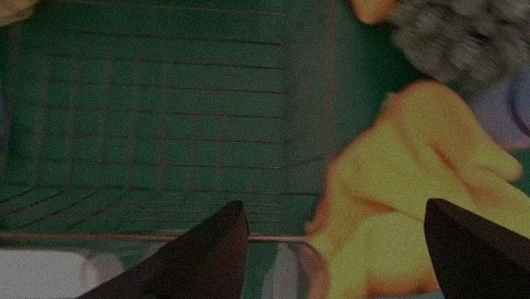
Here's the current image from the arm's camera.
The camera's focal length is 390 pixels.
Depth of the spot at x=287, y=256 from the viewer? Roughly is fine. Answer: 37 centimetres
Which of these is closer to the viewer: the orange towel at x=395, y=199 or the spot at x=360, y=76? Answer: The orange towel at x=395, y=199
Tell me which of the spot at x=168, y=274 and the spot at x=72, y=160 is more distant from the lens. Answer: The spot at x=72, y=160
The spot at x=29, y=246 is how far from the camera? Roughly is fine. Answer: 37 centimetres
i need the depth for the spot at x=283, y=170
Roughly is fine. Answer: 39 centimetres
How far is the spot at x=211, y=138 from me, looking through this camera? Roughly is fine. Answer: 39 centimetres
